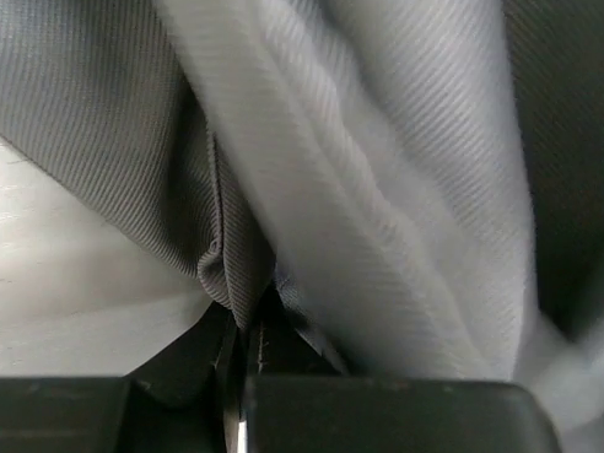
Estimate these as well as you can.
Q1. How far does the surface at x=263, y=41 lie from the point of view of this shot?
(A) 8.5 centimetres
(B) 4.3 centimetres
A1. A

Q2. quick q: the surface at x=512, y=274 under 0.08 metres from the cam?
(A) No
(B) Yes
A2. A

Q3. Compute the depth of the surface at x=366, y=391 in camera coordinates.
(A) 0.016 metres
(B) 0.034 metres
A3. B

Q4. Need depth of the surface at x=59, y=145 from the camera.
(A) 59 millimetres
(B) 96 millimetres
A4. B

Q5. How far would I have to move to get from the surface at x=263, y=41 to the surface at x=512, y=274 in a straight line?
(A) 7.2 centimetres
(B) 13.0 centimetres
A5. A

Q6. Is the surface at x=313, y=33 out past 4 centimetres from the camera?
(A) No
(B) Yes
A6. B

